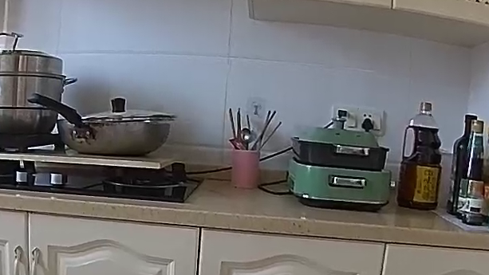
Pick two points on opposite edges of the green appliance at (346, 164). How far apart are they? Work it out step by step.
Physical size ≈ 22.9 cm
Opposite edges: (292, 160), (384, 167)
Apparent size = √((384 - 292)² + (167 - 160)²) = 92 px
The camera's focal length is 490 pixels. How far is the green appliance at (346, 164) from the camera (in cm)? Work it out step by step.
Depth = focal length · physical size / apparent size = 490 · 22.9 / 92 = 122.0 cm
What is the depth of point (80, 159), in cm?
121.2
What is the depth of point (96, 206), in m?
1.09
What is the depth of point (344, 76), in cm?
149.7
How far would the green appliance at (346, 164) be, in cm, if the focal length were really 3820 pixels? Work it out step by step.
Depth = focal length · physical size / apparent size = 3820 · 22.9 / 92 = 950.8 cm
